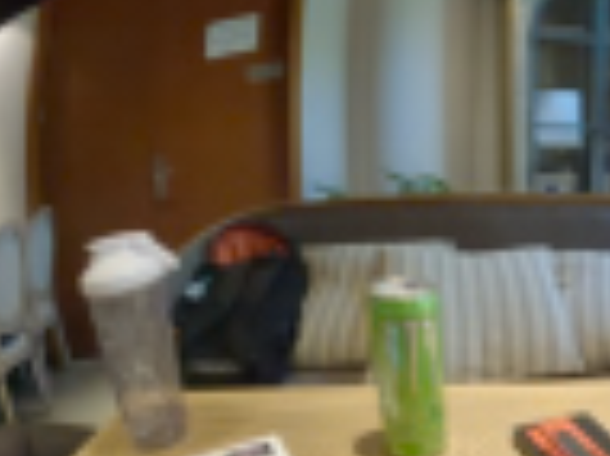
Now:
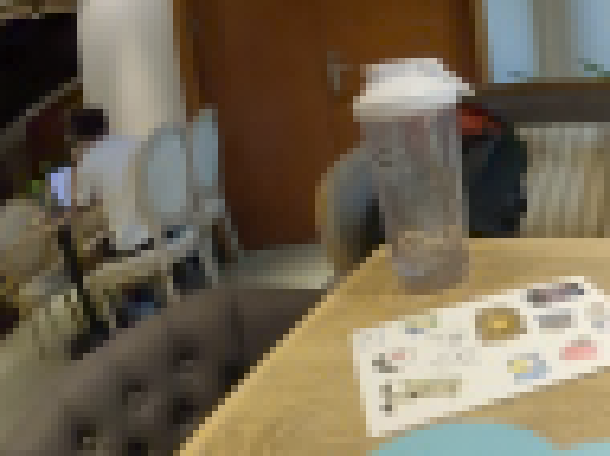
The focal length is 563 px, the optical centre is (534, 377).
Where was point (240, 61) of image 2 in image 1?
[77, 159]
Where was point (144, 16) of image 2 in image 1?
[3, 101]
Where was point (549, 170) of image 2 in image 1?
[326, 293]
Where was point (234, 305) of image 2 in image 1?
[28, 441]
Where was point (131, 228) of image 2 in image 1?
out of view
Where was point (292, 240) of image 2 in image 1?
hidden
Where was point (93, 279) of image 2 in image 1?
out of view
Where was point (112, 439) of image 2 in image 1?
out of view
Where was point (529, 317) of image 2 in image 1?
out of view
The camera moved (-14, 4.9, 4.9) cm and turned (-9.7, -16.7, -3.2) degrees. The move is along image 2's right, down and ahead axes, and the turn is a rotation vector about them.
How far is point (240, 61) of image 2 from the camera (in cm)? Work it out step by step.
Match in image 1: (77, 159)
Lens distortion: too large to triangulate
Depth by eye ≈ 261.2 cm
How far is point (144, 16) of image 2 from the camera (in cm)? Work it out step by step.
Match in image 1: (3, 101)
Lens distortion: too large to triangulate
Depth by eye ≈ 225.9 cm
